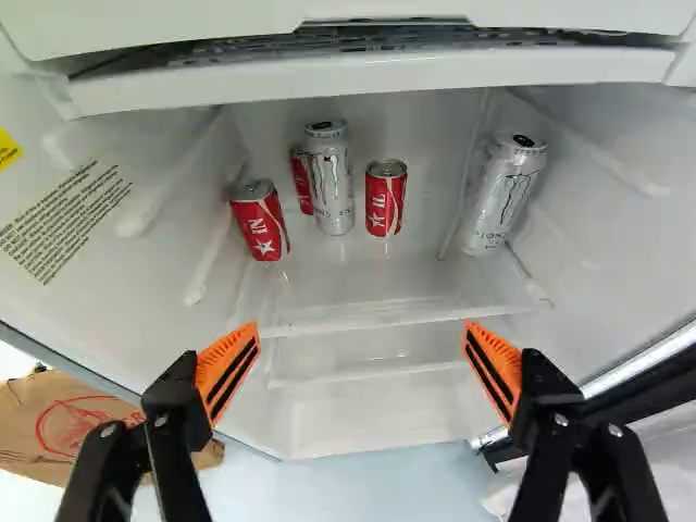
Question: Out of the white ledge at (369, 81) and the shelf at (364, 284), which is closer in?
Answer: the white ledge

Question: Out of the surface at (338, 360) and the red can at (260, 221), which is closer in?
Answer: the red can at (260, 221)

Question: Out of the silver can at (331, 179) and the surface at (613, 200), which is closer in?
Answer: the surface at (613, 200)

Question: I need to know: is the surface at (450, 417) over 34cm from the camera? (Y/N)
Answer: Y

